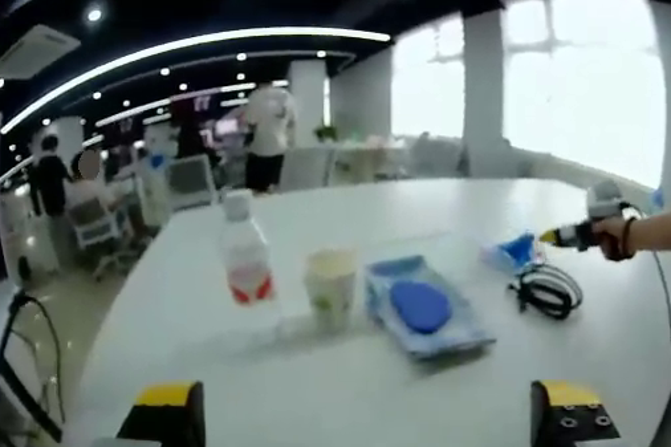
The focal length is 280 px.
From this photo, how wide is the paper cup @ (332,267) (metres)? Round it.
0.05 metres.
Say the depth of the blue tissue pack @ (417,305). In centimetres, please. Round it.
36 centimetres.
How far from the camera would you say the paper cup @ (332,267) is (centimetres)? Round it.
34 centimetres.
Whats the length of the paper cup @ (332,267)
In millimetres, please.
100 millimetres.
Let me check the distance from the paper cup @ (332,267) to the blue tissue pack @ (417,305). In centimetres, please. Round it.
12 centimetres.
